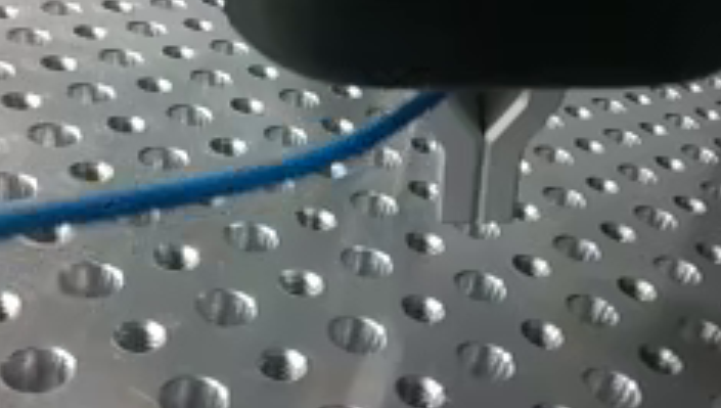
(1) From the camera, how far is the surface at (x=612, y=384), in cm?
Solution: 14.6 cm.
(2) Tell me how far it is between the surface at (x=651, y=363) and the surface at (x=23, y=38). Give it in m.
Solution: 0.150 m.
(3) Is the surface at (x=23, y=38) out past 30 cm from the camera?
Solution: No.
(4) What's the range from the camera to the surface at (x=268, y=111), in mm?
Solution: 200 mm.
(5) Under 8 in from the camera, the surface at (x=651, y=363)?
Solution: Yes.
